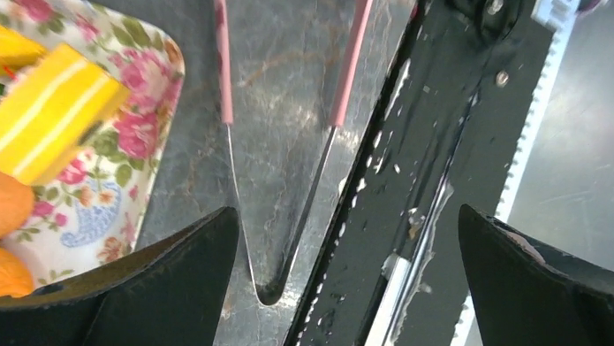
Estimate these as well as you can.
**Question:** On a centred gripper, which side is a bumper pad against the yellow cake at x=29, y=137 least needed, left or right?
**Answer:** Right.

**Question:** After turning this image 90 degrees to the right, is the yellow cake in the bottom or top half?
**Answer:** Top.

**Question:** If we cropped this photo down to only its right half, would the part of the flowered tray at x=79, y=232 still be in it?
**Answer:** No.

